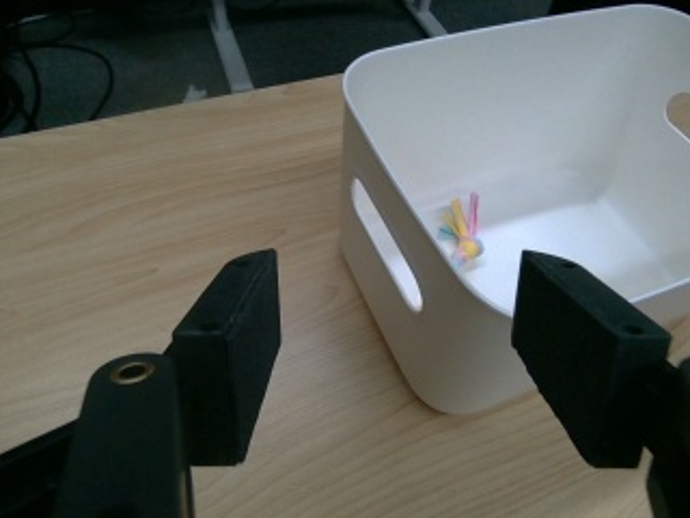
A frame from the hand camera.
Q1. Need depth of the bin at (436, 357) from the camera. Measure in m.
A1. Close to 0.239 metres.

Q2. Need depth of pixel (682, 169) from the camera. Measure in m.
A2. Close to 0.339 metres.

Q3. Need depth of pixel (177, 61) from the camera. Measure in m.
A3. Close to 1.509 metres.

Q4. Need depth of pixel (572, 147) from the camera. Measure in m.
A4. Close to 0.399 metres.

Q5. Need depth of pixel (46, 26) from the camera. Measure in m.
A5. Close to 1.552 metres.

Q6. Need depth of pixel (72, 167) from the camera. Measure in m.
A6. Close to 0.397 metres.

